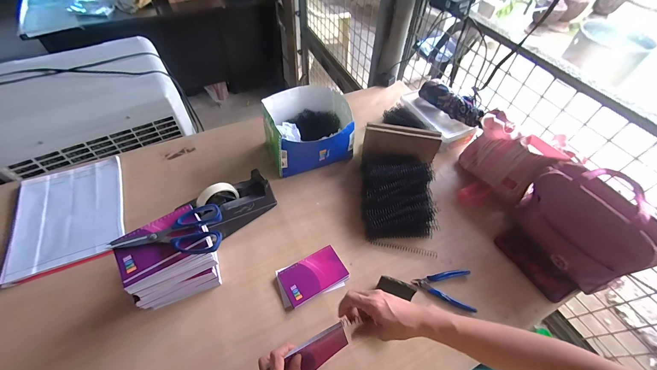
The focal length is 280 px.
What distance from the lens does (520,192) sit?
2.331ft

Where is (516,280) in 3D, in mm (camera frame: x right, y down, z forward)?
(421, 215, 625)

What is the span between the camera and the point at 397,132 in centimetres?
74.9

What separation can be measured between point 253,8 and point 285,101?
74.99 inches

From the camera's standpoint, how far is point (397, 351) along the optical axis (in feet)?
1.689

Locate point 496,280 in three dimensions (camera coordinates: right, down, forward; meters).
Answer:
(0.372, 0.213, 0.620)

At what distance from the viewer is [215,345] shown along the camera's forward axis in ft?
1.669

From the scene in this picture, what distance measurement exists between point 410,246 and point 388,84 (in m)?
0.683

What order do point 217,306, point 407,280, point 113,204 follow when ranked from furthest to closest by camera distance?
point 113,204 > point 407,280 > point 217,306

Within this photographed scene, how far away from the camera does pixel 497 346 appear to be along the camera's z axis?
0.367 m

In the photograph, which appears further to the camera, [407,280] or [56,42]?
[56,42]

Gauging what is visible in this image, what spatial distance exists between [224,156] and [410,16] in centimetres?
78.6

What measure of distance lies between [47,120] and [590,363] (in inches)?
47.78

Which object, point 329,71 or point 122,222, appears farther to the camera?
point 329,71

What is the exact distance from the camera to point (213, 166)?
0.825 metres

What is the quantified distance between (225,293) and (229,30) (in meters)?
2.410

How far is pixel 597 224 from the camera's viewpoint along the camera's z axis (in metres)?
0.552

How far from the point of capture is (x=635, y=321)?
2.299ft

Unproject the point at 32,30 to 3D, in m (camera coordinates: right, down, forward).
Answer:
(-1.754, -0.917, 1.653)

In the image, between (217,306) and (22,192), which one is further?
(22,192)

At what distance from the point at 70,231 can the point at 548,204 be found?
1.094 meters

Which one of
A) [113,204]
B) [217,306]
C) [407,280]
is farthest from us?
[113,204]

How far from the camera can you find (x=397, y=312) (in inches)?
16.40
